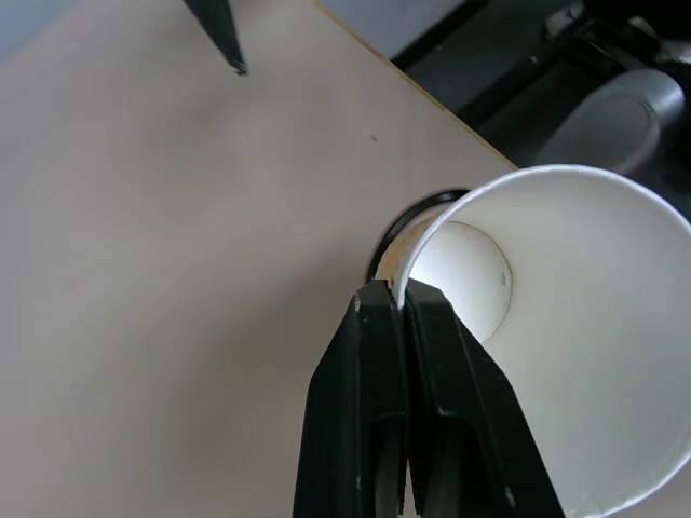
Quick one: the point at 601,54 nearer the lens than the point at 422,59?

yes

What depth does the camera see the point at 428,104 at in meters? Answer in a sentence.

It's 0.332 m away.

distance the point at 428,104 and the point at 476,297
Report lengths in meters. Tell me briefly.

Best guess: 0.220 m.

Judging by depth only, is the point at 637,492 nearer to the viewer than the point at 459,280?

yes

